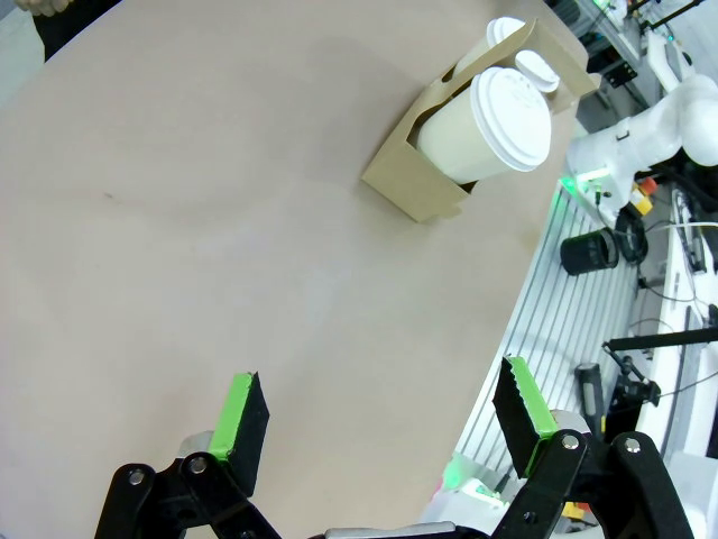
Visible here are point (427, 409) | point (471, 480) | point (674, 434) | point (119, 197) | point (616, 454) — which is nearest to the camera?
point (616, 454)

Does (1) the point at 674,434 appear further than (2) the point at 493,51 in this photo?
Yes

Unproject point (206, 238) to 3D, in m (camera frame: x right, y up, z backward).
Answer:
(-0.136, 0.033, -0.347)

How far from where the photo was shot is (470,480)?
57.0 cm

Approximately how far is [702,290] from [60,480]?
1491mm

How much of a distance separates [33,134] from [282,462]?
0.393 meters

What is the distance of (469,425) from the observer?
60.3 cm

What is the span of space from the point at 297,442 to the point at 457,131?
0.997 ft

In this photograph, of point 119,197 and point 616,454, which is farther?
point 119,197

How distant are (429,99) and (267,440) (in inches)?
14.13

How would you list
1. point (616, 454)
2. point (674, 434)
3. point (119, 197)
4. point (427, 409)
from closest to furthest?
point (616, 454) → point (119, 197) → point (427, 409) → point (674, 434)

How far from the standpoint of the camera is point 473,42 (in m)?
0.556

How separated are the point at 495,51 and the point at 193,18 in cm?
32.8

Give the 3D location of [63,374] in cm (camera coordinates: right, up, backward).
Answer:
(-24.9, -8.3, -27.2)

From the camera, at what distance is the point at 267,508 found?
0.325m

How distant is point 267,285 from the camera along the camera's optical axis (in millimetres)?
363

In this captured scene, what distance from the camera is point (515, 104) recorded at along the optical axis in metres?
0.288

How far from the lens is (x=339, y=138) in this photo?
0.420 m

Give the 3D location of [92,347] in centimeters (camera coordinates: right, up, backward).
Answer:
(-22.4, -6.1, -28.8)

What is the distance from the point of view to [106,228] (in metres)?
0.308

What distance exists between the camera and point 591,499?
0.086 meters

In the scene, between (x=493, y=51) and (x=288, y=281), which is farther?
(x=288, y=281)

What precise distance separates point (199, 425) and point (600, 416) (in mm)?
769
